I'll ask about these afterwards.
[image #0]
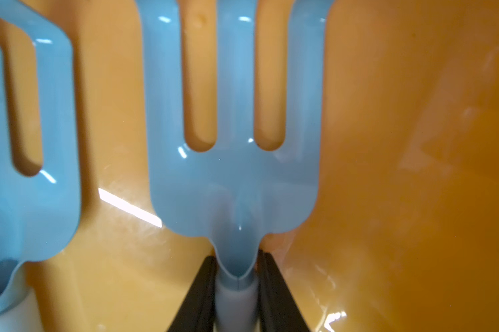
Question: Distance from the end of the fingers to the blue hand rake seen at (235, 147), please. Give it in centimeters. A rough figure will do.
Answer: 5 centimetres.

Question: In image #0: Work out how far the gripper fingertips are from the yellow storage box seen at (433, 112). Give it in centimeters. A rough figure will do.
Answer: 10 centimetres.

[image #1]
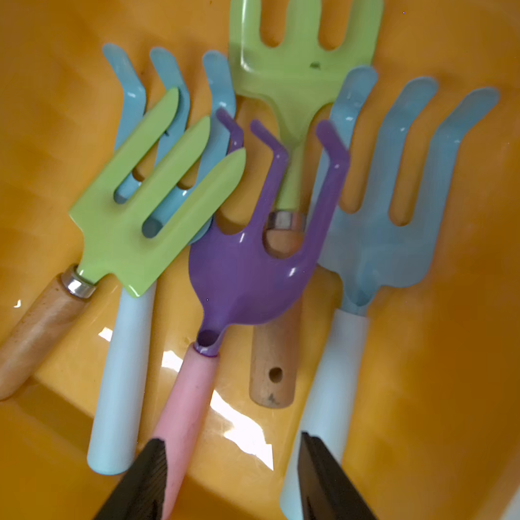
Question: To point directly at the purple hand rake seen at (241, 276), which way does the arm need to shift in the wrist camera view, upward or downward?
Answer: Up.

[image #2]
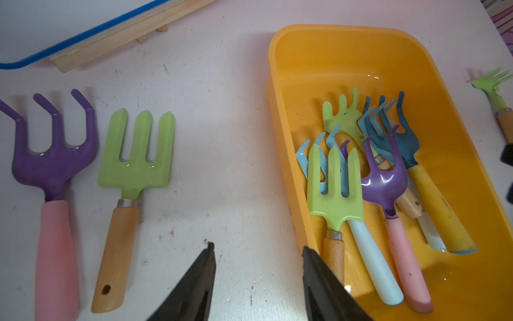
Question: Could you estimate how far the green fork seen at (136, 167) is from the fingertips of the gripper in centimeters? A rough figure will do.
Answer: 18 centimetres.

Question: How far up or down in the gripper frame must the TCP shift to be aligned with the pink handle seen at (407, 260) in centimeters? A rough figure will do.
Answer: Down 11 centimetres.

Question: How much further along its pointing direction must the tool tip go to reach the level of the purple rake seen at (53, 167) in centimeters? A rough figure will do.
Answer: 10 centimetres.

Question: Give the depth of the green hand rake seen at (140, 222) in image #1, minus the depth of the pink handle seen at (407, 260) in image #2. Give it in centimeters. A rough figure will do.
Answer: -5 centimetres.

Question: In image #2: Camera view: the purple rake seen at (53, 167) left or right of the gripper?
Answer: Left.

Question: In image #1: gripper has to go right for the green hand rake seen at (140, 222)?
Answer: Nope.

